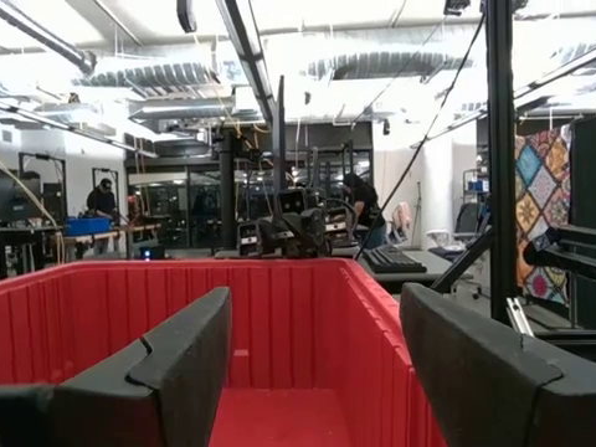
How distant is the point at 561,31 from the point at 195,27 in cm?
348.3

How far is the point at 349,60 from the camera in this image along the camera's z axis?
14.578 feet

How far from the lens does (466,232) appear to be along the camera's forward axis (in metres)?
5.27

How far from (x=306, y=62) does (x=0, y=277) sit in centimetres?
394.5

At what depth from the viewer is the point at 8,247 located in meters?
4.06

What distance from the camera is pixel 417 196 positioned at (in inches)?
230.25

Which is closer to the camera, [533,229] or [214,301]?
[214,301]

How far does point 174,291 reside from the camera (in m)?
0.63

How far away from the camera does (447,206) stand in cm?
554.6

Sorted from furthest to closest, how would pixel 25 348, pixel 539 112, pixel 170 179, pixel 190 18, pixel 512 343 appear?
pixel 170 179 → pixel 539 112 → pixel 190 18 → pixel 25 348 → pixel 512 343

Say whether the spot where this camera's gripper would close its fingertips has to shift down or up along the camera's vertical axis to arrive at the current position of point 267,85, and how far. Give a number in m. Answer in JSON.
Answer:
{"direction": "up", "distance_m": 1.285}

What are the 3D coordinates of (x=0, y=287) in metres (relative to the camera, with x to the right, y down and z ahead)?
(-0.343, 0.074, 0.440)

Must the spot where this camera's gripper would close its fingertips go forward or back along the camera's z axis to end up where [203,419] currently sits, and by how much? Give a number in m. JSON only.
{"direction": "back", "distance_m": 0.031}

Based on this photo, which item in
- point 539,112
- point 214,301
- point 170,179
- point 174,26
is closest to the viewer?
point 214,301

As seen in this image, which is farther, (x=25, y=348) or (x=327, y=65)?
(x=327, y=65)

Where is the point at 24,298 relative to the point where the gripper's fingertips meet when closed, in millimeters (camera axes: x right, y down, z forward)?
(-343, 73, 365)

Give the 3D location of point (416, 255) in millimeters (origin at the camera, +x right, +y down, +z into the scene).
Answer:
(457, 123, 1583)

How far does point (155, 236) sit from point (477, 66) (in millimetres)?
4974

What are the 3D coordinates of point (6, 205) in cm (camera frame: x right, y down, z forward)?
(-295.2, -18.3, 388.3)

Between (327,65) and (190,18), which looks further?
(327,65)

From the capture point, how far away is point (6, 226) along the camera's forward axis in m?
3.92

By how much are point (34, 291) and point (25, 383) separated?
112 mm

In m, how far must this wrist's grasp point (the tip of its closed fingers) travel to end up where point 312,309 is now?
0.52

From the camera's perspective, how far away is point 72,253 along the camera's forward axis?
4557mm

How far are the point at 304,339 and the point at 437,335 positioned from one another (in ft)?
1.82

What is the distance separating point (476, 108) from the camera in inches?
220.56

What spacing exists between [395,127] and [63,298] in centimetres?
581.5
